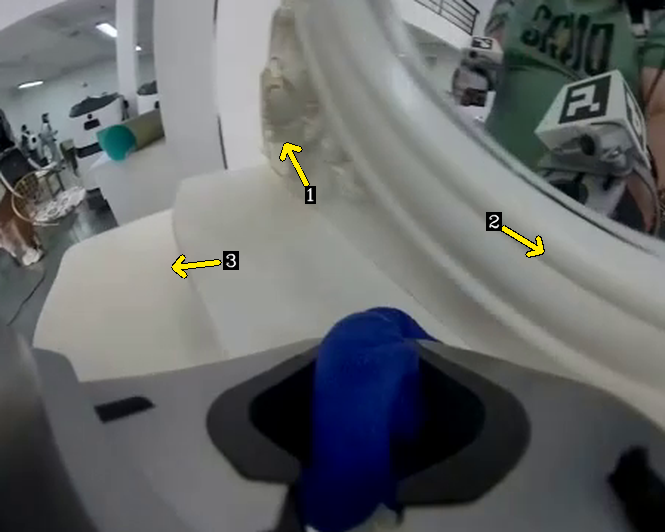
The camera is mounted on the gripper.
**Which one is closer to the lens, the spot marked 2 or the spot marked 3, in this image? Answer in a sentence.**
The nearer to the camera, of the spot marked 2 and the spot marked 3, is the spot marked 2.

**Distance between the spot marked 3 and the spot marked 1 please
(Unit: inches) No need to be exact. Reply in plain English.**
Straight-line distance, the spot marked 3 to the spot marked 1: 9 inches.

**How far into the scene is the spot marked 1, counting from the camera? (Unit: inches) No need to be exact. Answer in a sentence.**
The spot marked 1 is at a depth of 8 inches.

